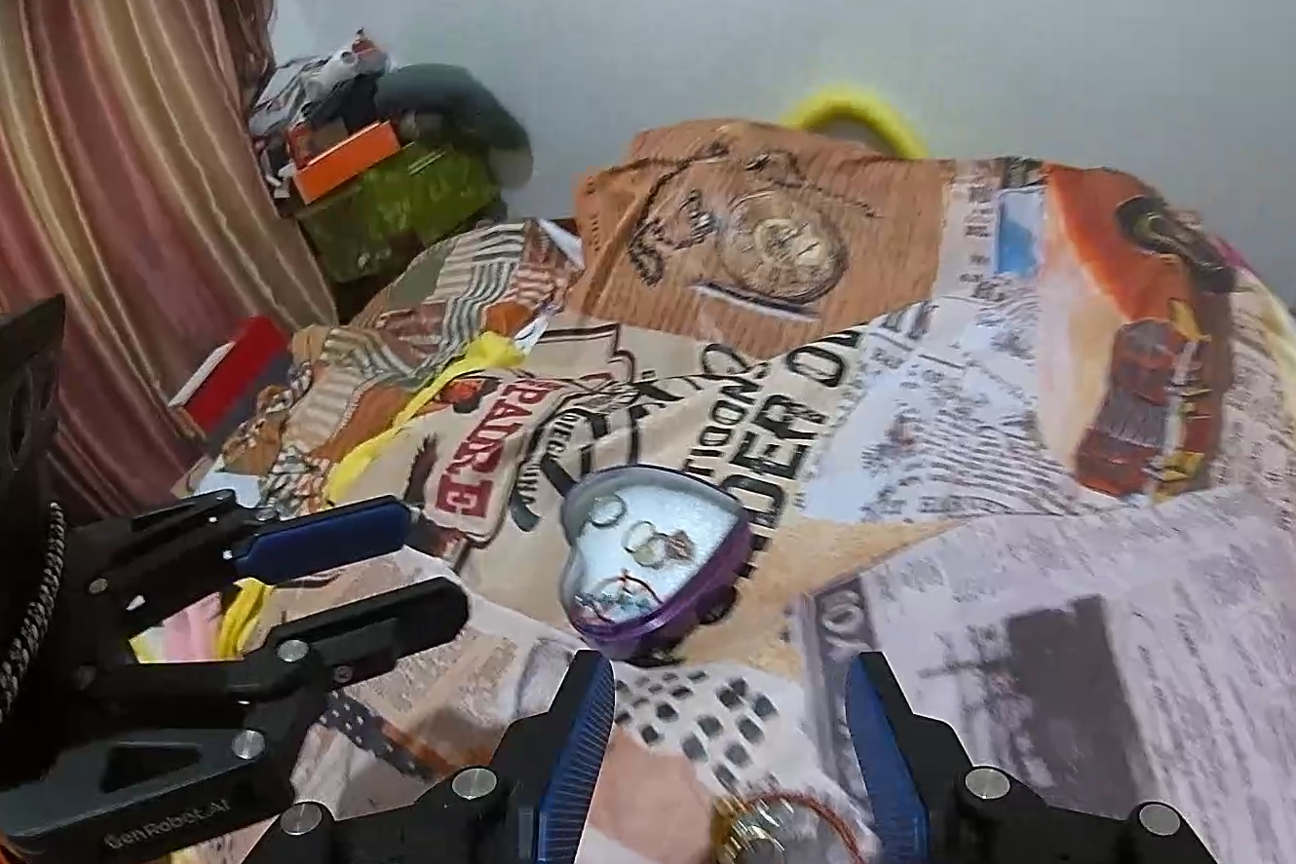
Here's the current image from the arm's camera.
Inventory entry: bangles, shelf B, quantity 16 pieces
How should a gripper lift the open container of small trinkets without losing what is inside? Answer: Grip the sides gently, keep it level.
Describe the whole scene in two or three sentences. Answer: Black and blue gripper jaws reach over a surface covered in fabric printed with newspaper-style text and pictures. A small open container holding a few trinkets rests in the middle. Behind it are a pale wall, a striped curtain and a pile of boxes and other items.
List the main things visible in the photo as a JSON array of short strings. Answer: ["heart-shaped container", "small jewelry-like items", "patterned fabric", "striped curtain", "gripper jaws", "green box", "orange box", "yellow curved object", "red object"]
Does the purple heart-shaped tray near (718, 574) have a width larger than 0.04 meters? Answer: Yes.
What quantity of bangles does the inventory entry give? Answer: The entry gives a quantity of 16 pieces.
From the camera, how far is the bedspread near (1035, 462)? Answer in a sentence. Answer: Its depth is about 0.305 meters.
